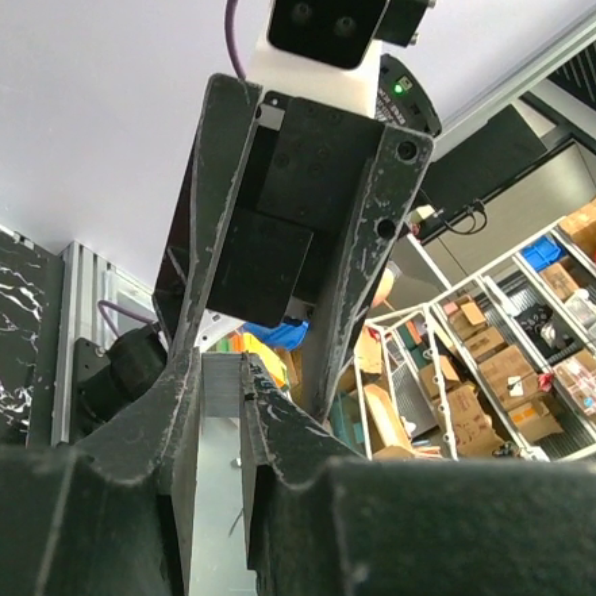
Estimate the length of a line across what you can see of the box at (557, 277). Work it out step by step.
Actual size: about 23.9 cm
Edges: (549, 268), (571, 295)
Size in pixels = sqrt((571 - 549)^2 + (295 - 268)^2) = 35 px
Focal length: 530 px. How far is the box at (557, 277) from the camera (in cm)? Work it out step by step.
Depth = focal length * actual size / size in pixels = 530 * 23.9 / 35 = 361.9 cm
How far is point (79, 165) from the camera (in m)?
0.788
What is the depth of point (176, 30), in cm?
67.9
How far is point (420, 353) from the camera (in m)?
3.877
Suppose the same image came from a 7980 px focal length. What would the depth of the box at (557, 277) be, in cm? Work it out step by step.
Depth = focal length * actual size / size in pixels = 7980 * 23.9 / 35 = 5449.2 cm
